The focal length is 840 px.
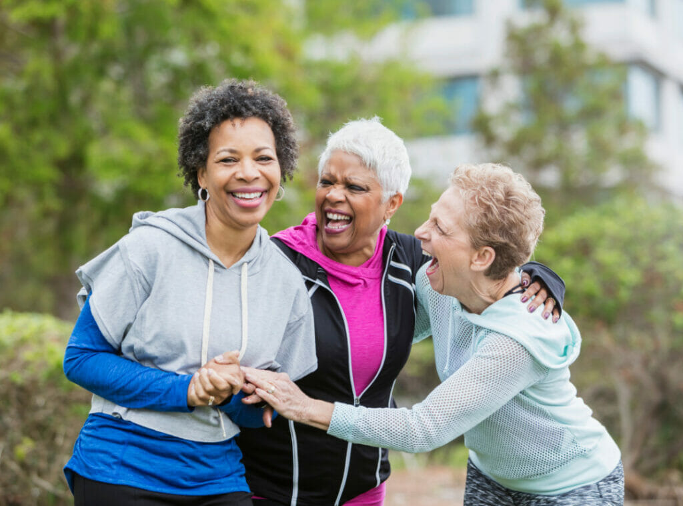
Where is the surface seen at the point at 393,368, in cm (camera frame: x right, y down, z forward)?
(23, 51, 370)

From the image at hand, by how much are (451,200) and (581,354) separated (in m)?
6.07

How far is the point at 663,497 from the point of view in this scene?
24.5 feet

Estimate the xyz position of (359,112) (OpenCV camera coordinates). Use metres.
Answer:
(0.40, -3.04, 18.14)

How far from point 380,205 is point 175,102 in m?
9.81

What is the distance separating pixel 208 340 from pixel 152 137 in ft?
30.8

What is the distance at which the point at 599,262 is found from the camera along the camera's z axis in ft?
29.3

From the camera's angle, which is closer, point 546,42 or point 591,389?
point 591,389

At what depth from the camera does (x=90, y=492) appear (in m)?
2.77

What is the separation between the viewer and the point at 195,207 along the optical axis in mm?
3150

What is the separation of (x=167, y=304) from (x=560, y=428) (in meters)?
1.56

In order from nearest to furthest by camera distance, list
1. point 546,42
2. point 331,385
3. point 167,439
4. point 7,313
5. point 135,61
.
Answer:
point 167,439 < point 331,385 < point 7,313 < point 135,61 < point 546,42

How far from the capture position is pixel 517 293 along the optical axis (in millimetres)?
3271

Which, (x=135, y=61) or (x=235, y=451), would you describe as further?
(x=135, y=61)

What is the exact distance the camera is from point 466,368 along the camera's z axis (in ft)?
10.0

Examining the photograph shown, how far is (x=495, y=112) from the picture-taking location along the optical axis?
56.8ft

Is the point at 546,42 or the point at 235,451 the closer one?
the point at 235,451

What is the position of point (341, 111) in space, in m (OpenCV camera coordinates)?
(-0.01, -3.04, 18.03)

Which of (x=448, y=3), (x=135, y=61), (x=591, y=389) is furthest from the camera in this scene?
(x=448, y=3)

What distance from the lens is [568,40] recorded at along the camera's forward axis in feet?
53.6

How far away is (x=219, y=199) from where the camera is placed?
10.2 ft

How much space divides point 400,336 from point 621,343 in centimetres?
549

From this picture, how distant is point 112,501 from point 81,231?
10.6m
